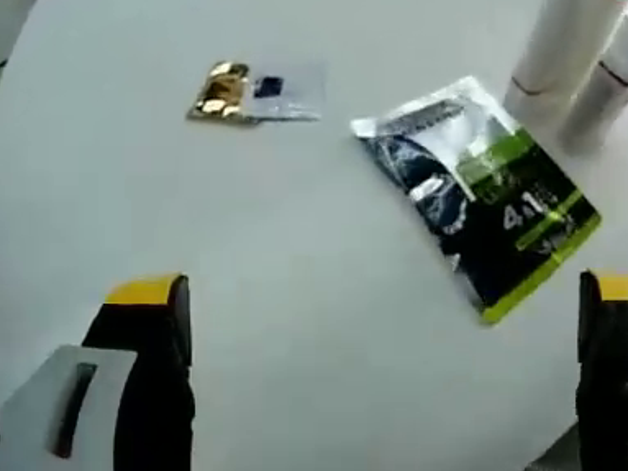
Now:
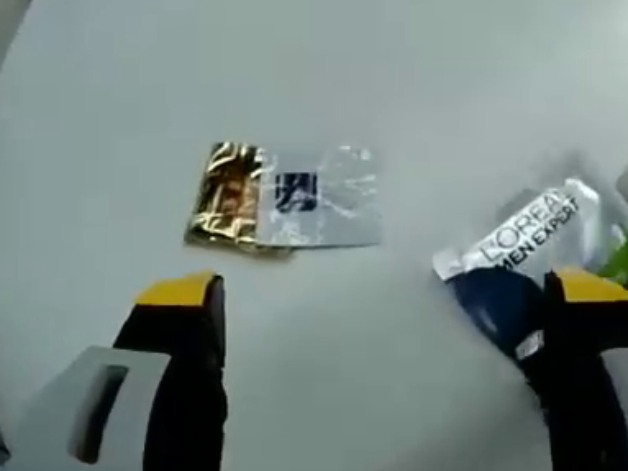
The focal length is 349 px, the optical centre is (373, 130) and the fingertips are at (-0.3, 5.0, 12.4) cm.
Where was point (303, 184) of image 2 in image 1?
[273, 83]
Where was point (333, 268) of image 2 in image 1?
[288, 131]
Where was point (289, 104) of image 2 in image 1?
[269, 41]
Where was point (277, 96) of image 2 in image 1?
[262, 37]
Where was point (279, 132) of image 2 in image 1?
[261, 55]
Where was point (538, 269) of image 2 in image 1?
[428, 142]
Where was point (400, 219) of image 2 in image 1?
[338, 105]
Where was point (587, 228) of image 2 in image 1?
[473, 122]
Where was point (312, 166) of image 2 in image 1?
[281, 74]
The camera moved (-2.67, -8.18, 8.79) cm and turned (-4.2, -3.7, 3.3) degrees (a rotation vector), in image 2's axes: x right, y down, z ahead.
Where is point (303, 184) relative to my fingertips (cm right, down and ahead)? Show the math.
Match in image 1: (273, 83)
Lens distortion: small
With the camera's turn undone = (273, 83) rotated by (4.2, 3.7, -3.3) degrees = (293, 63)
Shift in y = 63 - 184 = -121 px
Pixels from centre = 63 - 130 = -67 px
Depth = (focal length * move down - pixels from centre * move ahead) / shift = (349 * (-8.18) - (-67) * 8.79) / (-121) = (-2854.82 - (-588.93)) / (-121) = -2265.89 / (-121) = 18.7 cm
Right of the camera: about -3.9 cm
Down from the camera: about 3.0 cm
From the fingertips = (right, down, depth) - fingertips = (-3.9, 3.0, 18.7) - (-0.3, 5.0, 12.4) = (-3.6, -2.0, 6.3) cm
Would the fingertips close on that exact spot? no
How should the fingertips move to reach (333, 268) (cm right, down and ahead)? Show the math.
Match in image 1: (288, 131)
Lens distortion: small
With the camera's turn undone = (288, 131) rotated by (4.2, 3.7, -3.3) degrees = (311, 110)
Shift in y = 110 - 268 = -158 px
Pixels from centre = 110 - 130 = -20 px
Depth = (focal length * move down - pixels from centre * move ahead) / shift = (349 * (-8.18) - (-20) * 8.79) / (-158) = (-2854.82 - (-175.8)) / (-158) = -2679.02 / (-158) = 17.0 cm
Right of the camera: about -2.1 cm
Down from the camera: about 7.1 cm
From the fingertips = (right, down, depth) - fingertips = (-2.1, 7.1, 17.0) - (-0.3, 5.0, 12.4) = (-1.8, 2.1, 4.6) cm
Would the fingertips close on that exact spot? no
